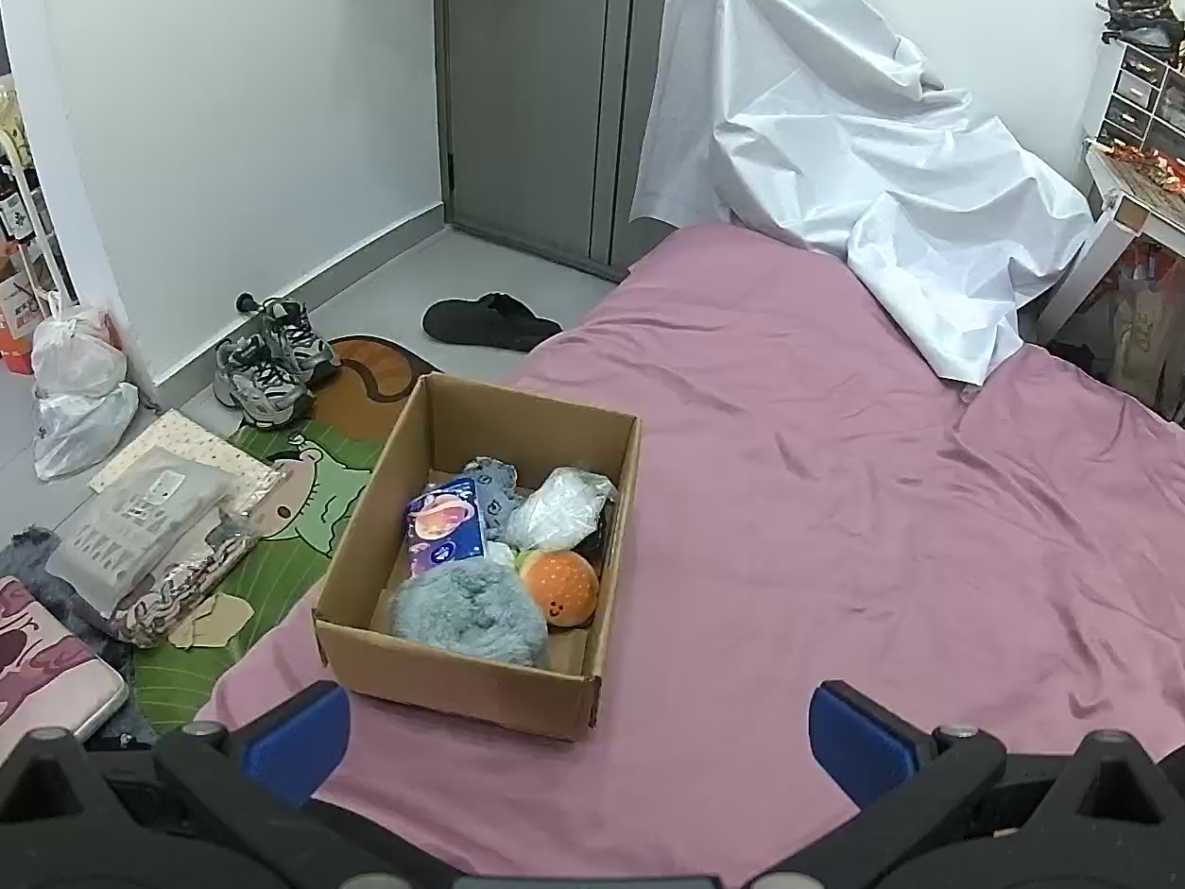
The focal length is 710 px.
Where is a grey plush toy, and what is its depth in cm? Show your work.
Pixel: (472, 606)
Endpoints: (396, 590), (546, 620)
Apparent size = √((546 - 396)² + (620 - 590)²) = 153 px
Real size ≈ 9.2 cm
Distance = focal length · real size / apparent size = 710 · 9.2 / 153 = 42.7 cm
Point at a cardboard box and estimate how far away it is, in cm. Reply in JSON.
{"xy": [450, 423], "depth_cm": 49.5}
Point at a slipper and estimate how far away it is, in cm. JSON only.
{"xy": [497, 321], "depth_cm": 135.8}
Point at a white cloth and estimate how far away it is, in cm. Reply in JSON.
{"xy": [797, 121], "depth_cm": 80.4}
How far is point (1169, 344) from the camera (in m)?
0.823
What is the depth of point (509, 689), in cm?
36.0
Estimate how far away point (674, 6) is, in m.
0.756
